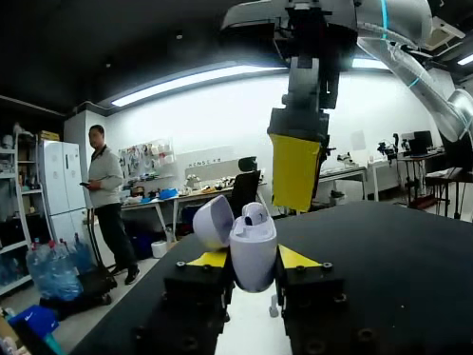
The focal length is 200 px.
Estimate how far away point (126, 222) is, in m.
2.755
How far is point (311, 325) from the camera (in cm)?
5.4
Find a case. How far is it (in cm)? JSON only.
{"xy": [249, 251], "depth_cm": 9.3}
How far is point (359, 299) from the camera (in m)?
0.194
